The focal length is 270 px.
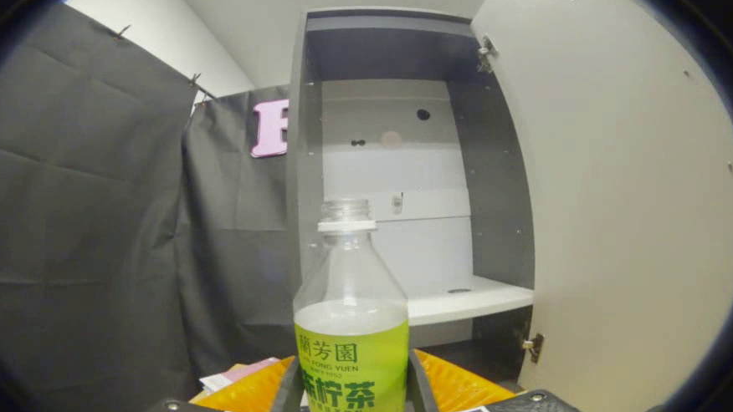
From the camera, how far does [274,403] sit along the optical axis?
0.249 ft

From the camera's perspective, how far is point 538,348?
295 mm

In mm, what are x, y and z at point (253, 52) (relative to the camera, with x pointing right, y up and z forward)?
(-1223, 2004, 2362)

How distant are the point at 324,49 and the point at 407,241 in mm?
579

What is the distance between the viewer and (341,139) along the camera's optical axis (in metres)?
0.701

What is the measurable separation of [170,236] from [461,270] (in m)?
1.107

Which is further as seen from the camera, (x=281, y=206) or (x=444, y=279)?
(x=281, y=206)

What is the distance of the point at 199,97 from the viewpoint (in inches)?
52.69

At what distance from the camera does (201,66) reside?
69.25 inches

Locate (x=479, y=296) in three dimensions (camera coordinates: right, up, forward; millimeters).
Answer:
(198, -174, 410)

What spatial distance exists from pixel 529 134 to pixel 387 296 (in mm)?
400

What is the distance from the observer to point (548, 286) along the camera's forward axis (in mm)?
316

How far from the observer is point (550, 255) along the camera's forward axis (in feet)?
1.059

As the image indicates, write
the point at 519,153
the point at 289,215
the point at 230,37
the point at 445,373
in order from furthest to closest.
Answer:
the point at 230,37
the point at 519,153
the point at 289,215
the point at 445,373

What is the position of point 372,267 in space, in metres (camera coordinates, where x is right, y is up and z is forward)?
(0.003, -0.032, 0.119)

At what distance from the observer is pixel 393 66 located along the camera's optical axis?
2.128 feet

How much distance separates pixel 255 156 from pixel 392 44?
0.863m

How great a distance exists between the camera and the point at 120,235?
0.634m

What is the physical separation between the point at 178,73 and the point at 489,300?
168.4cm

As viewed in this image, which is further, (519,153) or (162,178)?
(162,178)

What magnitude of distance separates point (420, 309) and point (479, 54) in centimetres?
57.6

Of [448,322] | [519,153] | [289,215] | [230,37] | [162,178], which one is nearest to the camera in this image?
[289,215]

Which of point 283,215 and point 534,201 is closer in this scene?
point 534,201
